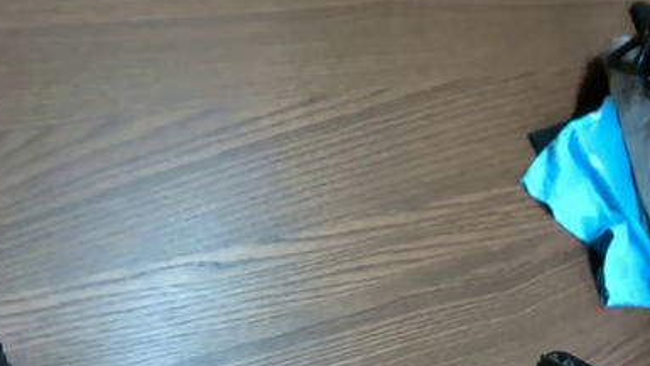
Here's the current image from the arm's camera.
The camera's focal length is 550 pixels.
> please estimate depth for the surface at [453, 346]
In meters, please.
0.466 m
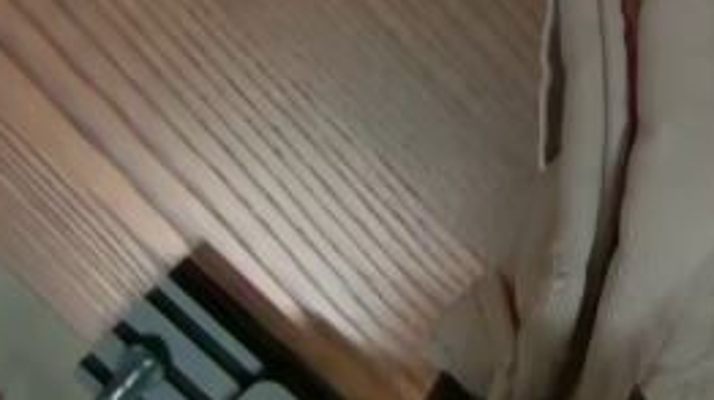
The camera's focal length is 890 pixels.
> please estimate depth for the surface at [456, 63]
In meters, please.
0.327 m
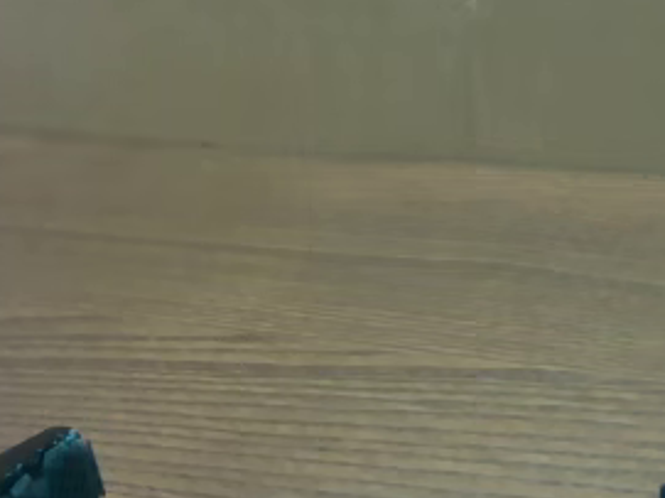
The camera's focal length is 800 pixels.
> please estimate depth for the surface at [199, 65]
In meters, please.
0.695 m
